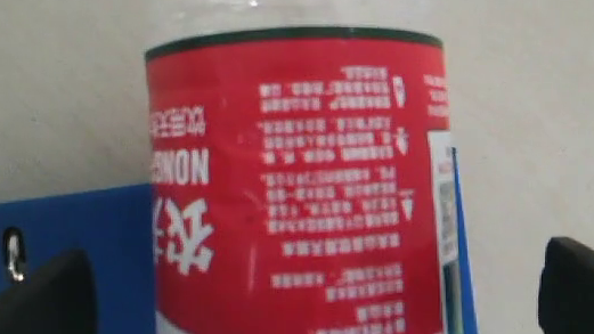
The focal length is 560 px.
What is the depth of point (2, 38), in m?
0.16
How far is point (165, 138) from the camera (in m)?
0.10
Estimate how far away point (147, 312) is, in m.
0.14
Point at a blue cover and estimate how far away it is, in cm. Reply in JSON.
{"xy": [106, 223], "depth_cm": 14.1}
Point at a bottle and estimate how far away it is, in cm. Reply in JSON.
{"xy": [303, 172], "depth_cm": 9.0}
